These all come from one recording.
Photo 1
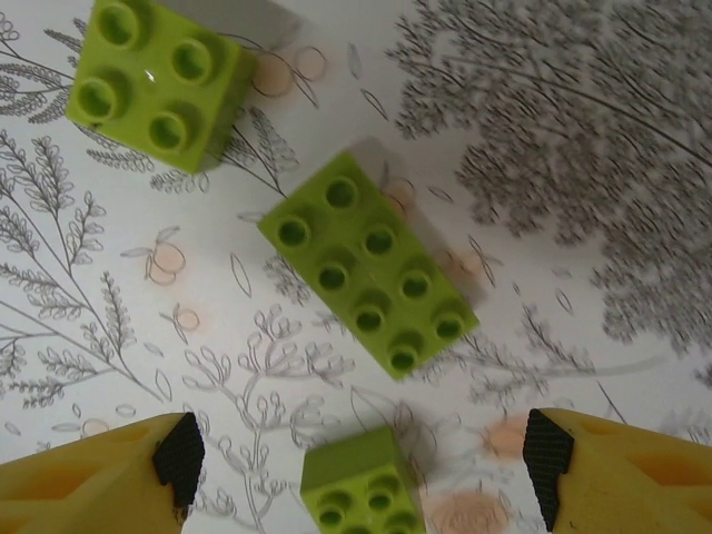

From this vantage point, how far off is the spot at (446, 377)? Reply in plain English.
Roughly 14.3cm.
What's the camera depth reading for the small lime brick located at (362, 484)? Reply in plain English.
I'd say 13.2cm.
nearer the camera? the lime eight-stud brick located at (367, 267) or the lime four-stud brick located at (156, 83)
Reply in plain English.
The lime four-stud brick, it seems.
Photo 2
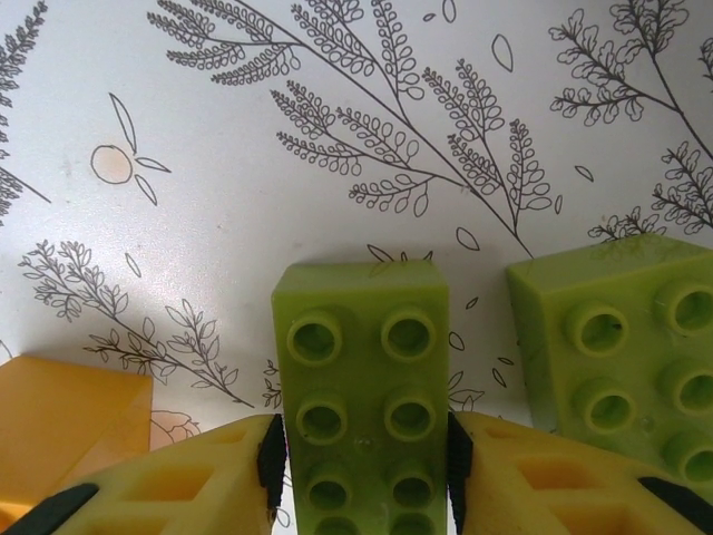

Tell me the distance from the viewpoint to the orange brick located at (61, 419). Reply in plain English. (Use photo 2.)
Roughly 8.3cm.
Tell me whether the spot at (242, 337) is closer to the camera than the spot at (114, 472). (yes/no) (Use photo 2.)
No.
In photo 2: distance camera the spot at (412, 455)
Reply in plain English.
That's 8.6cm.
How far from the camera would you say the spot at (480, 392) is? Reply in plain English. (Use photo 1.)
Somewhere near 14.5cm.
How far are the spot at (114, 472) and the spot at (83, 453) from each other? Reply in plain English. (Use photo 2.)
That's roughly 1.4cm.
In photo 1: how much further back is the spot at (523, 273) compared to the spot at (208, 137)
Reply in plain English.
3.2cm.
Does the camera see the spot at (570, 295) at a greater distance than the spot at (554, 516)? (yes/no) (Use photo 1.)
Yes.
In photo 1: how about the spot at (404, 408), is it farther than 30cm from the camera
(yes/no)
No.
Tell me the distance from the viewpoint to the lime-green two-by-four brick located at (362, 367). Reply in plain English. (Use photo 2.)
I'd say 8.0cm.
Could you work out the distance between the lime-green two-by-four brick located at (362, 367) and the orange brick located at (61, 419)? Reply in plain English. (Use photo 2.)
Roughly 5.9cm in a straight line.
